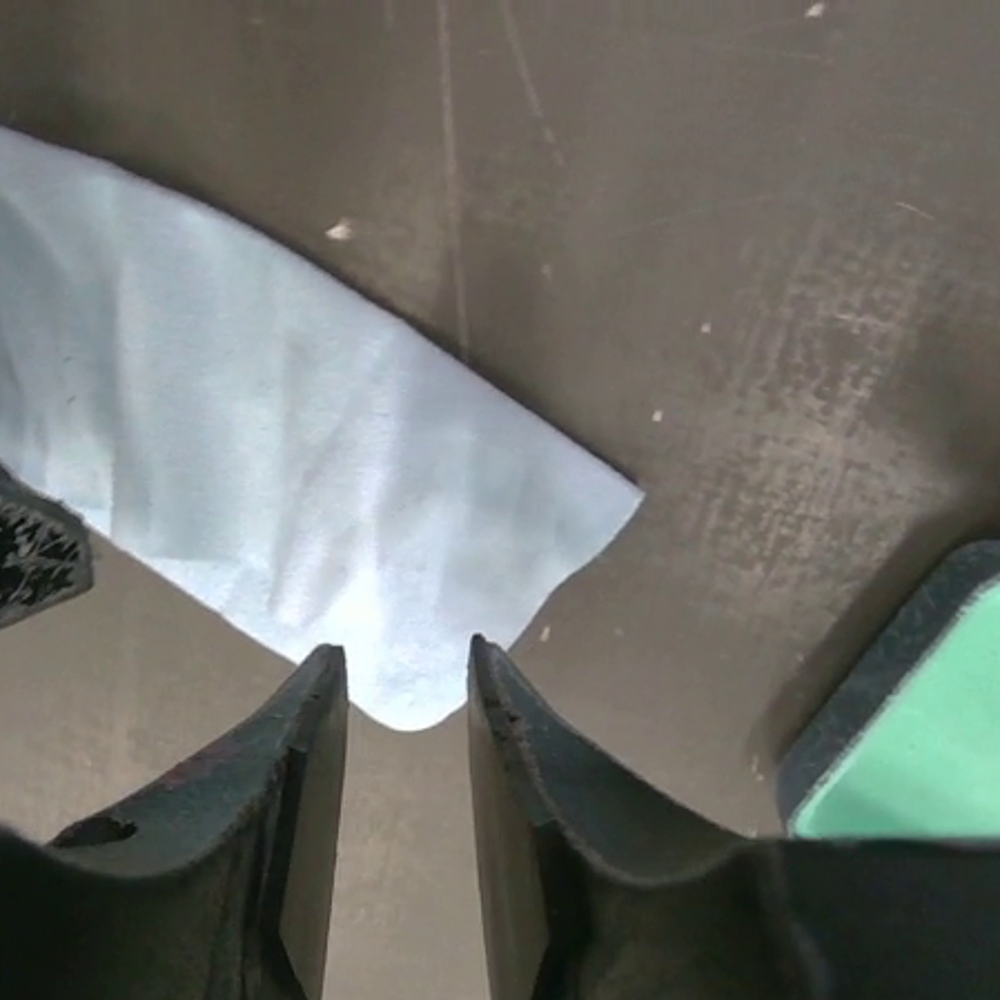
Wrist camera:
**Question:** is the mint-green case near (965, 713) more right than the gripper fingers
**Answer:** Yes.

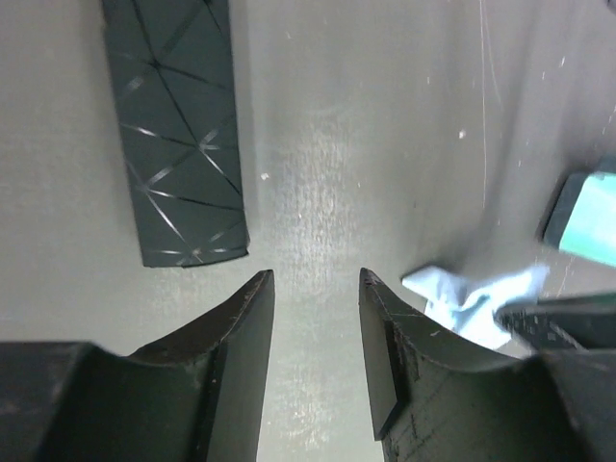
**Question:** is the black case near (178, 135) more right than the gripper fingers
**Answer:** No.

